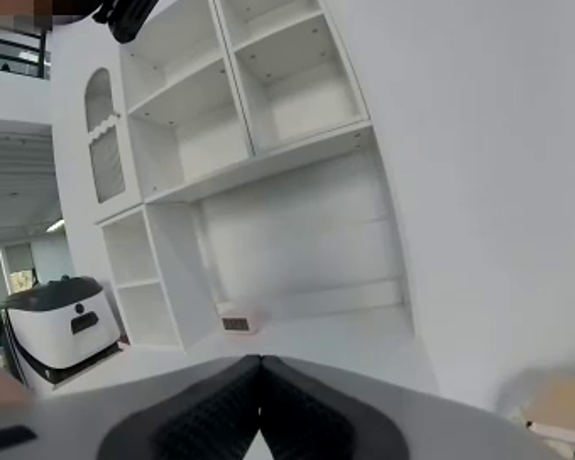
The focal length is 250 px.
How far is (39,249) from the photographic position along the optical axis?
491.5 cm

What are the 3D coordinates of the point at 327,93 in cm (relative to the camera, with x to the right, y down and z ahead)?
(13.5, -44.3, 77.8)

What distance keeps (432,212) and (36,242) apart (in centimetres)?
817.4

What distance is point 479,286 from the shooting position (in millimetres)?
665

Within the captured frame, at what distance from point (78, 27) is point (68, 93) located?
1.865 ft

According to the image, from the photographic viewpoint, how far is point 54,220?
14.305ft

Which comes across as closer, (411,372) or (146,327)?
(411,372)

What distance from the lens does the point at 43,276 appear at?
15.943ft

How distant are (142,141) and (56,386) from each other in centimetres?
117.4

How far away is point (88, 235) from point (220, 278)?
41.62 inches

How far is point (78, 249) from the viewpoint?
56.92 inches

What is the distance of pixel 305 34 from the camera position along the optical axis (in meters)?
0.605

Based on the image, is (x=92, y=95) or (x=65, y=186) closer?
(x=92, y=95)

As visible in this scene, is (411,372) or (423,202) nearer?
(411,372)

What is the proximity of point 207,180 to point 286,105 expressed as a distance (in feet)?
1.274

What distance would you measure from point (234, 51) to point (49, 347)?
1.423 m

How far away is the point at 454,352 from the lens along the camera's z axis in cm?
70.6

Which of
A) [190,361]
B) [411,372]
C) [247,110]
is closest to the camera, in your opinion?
[411,372]

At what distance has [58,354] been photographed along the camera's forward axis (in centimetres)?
84.3

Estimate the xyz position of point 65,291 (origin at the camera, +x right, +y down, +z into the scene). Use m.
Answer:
(-1.107, 0.309, 0.986)

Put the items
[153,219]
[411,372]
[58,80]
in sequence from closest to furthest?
[411,372]
[153,219]
[58,80]

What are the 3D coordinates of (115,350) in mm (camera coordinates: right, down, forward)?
(-930, 667, 1135)

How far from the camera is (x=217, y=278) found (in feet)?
3.376
